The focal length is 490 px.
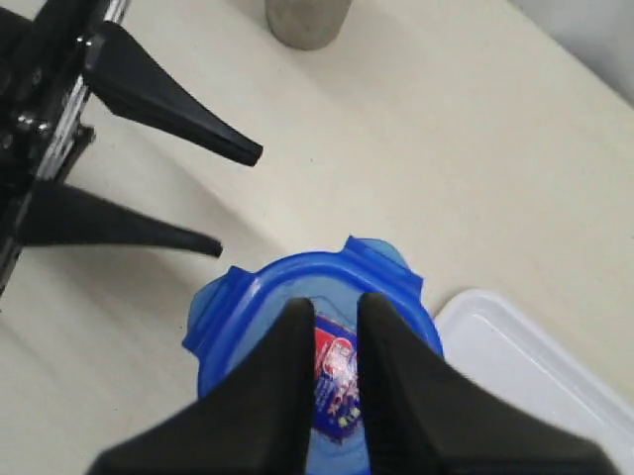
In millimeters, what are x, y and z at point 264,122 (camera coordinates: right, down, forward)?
(-40, -74, 378)

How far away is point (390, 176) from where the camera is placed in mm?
382

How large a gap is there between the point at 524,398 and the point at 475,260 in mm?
103

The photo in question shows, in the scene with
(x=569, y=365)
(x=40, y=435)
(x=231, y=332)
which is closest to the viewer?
(x=231, y=332)

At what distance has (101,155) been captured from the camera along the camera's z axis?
35.5 centimetres

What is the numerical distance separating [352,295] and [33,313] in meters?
0.25

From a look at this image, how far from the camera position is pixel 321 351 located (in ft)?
0.55

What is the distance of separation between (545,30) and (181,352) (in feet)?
1.33

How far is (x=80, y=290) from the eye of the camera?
0.33 m

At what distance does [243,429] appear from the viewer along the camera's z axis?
6.2 centimetres

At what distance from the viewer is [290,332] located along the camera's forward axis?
0.312 ft

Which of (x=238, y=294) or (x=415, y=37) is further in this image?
(x=415, y=37)

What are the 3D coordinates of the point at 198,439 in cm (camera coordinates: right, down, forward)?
(-1.4, 2.7, 5.9)

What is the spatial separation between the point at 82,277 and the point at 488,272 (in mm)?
293

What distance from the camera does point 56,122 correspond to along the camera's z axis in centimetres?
17.3

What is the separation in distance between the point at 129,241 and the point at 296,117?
0.23m

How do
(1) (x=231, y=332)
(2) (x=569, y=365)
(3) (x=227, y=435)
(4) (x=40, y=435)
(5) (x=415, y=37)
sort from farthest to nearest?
(5) (x=415, y=37) > (2) (x=569, y=365) > (4) (x=40, y=435) > (1) (x=231, y=332) > (3) (x=227, y=435)

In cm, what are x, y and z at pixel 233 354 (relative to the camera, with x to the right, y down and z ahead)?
(-2.8, 4.7, 16.6)

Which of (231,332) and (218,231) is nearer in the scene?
(231,332)

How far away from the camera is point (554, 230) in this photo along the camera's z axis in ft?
1.28

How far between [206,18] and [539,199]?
0.30 m

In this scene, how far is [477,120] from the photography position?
0.41 m
